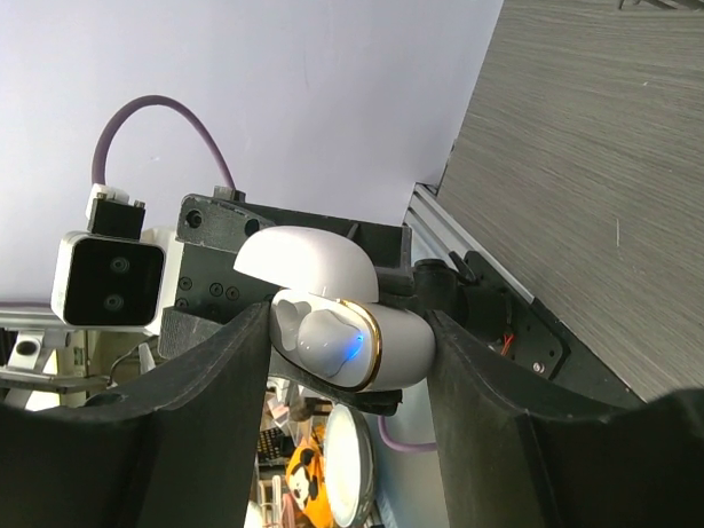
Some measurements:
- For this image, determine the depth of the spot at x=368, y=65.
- It's 62.9 cm away.
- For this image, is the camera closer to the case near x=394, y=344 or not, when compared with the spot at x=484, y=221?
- Yes.
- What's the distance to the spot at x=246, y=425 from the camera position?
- About 11.3 cm from the camera.
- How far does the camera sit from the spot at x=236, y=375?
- Somewhere near 10.4 cm.
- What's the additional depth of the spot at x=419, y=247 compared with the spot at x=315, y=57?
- 9.9 cm farther.
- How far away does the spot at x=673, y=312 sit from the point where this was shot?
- Looks like 32.4 cm.
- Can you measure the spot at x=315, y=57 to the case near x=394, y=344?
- It's about 58.2 cm.
